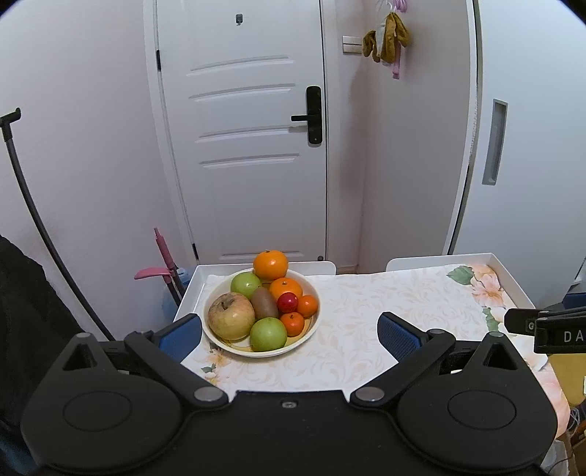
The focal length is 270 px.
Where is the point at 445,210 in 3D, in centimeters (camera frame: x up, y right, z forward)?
(10.0, 36.5, 56.6)

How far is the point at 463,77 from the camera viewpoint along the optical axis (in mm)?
377

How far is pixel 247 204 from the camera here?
4.528 feet

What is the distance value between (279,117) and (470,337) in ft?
3.691

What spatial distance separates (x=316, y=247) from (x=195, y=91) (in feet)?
3.425

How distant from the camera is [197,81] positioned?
3.342ft

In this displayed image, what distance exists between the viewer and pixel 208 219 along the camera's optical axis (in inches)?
56.04

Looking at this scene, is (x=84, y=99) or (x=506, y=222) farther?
(x=84, y=99)

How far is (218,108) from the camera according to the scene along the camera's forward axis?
1.098 m

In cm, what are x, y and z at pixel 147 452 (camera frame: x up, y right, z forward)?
(-3.9, -2.8, 3.7)

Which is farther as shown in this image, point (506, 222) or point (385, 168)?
point (385, 168)

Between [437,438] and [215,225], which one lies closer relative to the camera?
[437,438]

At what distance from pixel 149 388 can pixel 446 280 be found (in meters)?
0.565

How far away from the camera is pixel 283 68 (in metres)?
1.000

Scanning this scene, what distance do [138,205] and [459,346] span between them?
3.939 feet

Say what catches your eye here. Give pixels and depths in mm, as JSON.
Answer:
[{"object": "fruit bowl", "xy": [261, 350], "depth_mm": 366}]

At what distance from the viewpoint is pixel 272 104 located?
109.4 centimetres

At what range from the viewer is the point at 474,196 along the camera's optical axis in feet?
1.657
